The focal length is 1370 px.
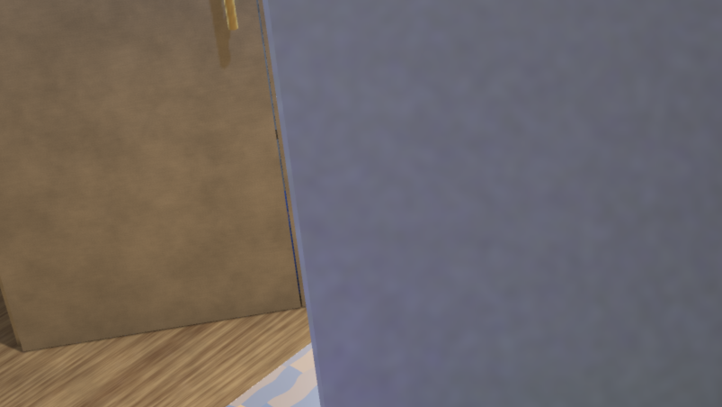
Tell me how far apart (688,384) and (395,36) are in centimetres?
13.6

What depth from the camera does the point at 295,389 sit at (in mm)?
637

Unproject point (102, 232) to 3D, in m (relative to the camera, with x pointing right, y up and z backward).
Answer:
(-0.308, -0.035, -1.631)

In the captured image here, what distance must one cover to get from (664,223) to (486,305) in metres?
0.058

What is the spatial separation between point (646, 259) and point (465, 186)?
5.4cm

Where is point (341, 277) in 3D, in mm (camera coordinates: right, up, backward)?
(-6, -22, -398)

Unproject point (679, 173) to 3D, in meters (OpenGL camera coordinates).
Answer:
(0.083, 0.008, -0.355)

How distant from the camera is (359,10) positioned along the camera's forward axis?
34.6cm

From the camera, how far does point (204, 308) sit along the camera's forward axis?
171.6cm

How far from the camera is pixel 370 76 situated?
357mm

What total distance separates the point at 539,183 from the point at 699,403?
88mm

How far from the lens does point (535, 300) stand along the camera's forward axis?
389 mm

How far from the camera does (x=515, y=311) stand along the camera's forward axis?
0.392 metres

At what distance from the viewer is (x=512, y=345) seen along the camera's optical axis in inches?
15.75

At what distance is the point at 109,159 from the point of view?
157.7 centimetres

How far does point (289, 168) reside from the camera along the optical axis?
384mm
